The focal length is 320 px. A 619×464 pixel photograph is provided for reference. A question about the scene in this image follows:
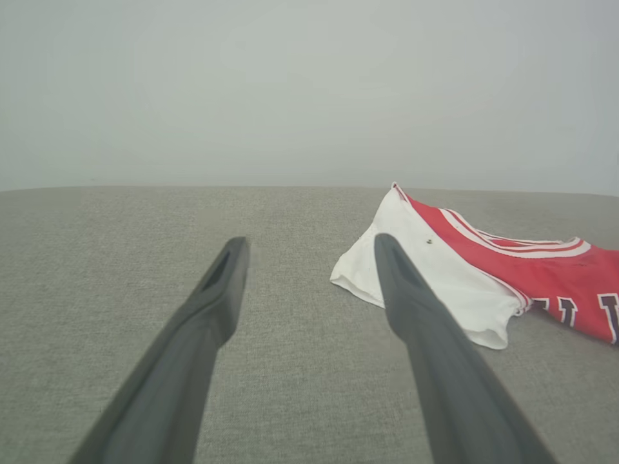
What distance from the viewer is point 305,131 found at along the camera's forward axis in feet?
1.823

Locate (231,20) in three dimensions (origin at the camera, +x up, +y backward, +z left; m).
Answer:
(0.309, -0.453, 0.113)

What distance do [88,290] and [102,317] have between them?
0.035m

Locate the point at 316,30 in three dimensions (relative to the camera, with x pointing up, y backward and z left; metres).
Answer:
(0.307, -0.471, -0.011)

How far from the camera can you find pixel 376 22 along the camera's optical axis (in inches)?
18.55

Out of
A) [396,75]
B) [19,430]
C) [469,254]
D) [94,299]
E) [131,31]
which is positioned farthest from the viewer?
[396,75]

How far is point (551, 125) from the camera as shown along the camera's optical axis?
604 mm

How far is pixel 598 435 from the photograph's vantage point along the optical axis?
18.0cm

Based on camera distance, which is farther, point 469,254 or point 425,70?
point 425,70

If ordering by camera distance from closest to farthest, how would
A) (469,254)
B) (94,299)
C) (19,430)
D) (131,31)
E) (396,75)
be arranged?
(19,430) < (94,299) < (469,254) < (131,31) < (396,75)

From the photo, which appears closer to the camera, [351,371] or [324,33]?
[351,371]

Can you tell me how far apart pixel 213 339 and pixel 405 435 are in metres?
0.155

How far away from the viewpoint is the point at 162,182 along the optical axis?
1.911ft

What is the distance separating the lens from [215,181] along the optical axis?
1.937 feet

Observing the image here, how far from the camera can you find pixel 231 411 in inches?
7.21

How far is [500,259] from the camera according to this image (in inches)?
10.79

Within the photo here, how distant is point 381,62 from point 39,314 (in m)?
0.534

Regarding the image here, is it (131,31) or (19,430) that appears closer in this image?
(19,430)

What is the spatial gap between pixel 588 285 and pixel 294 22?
487 mm

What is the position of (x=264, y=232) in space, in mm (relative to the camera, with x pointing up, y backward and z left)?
(0, -326, 46)

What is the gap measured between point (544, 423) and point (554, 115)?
64.2cm

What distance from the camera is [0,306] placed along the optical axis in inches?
9.22

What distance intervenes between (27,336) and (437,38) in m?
0.618
